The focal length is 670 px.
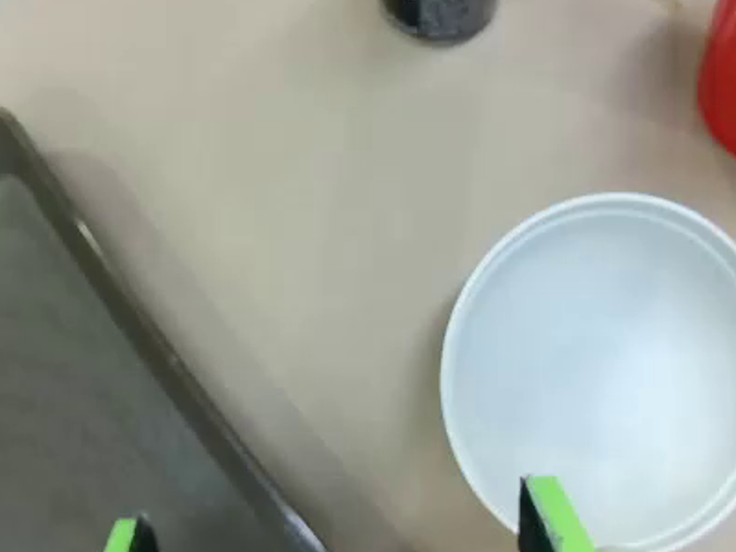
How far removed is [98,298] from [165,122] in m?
0.08

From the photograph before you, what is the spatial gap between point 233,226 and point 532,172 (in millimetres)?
118

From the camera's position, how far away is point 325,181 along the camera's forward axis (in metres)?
0.26

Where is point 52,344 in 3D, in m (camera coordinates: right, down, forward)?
(-0.127, 0.029, 0.249)

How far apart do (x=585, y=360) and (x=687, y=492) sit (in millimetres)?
62

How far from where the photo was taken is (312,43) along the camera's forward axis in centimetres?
26.7

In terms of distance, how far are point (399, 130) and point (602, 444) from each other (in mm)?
142

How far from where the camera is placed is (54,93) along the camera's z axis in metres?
0.27

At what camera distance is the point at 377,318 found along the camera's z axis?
24.6 centimetres

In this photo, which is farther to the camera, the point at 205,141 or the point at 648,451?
the point at 205,141

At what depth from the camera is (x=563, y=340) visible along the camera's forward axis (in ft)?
0.79

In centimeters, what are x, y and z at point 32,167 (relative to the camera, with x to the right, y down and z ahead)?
(-14.0, -4.5, 25.4)

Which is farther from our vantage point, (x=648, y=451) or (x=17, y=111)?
(x=17, y=111)

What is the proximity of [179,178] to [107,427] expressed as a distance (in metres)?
0.10

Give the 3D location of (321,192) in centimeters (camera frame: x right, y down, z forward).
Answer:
(-1.8, -3.2, 25.5)

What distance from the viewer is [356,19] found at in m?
0.27

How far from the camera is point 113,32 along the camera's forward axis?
27.6 centimetres

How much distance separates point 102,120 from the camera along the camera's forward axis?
26.8 centimetres

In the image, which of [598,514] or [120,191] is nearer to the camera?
[598,514]

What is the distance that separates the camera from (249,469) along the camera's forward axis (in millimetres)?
217

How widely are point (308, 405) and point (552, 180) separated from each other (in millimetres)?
125
